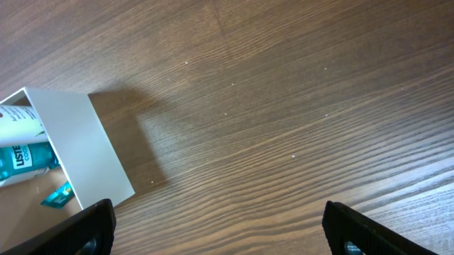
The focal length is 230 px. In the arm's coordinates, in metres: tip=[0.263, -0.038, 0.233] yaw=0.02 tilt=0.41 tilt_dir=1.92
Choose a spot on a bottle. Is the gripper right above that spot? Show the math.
Bottle: pixel (21, 127)
Spot straight below the gripper: (249, 144)
Gap right in the image: about -0.265 m
Gap up in the image: about 0.027 m
Image right, in the arm's axes = (cos(yaw), sin(yaw)) = (cos(0.02), sin(0.02)) = (1.000, 0.020)
Image up, in the arm's axes = (-sin(yaw), cos(yaw)) = (-0.020, 1.000)
Move = gap right * image right + gap up * image up = -0.265 * (1.000, 0.020) + 0.027 * (-0.020, 1.000) = (-0.266, 0.022) m
New position = tip + move = (0.263, -0.038) + (-0.266, 0.022) = (-0.003, -0.016) m
Distance to move = sqrt((-0.266)^2 + 0.022^2) = 0.267 m
Lined up (within 0.02 m)? 0.267 >= 0.02, so no
